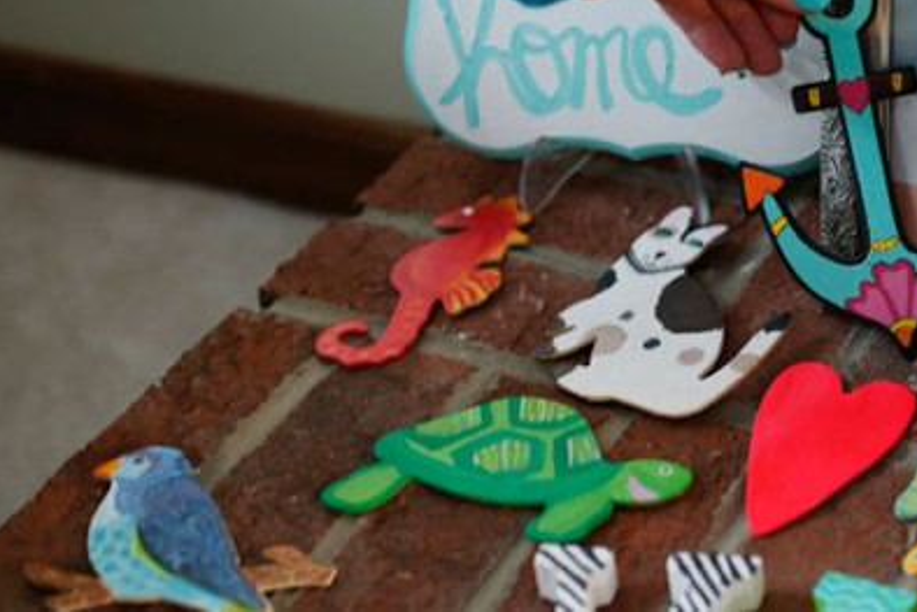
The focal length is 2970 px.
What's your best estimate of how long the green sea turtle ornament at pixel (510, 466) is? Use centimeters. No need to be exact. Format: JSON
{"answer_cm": 14}
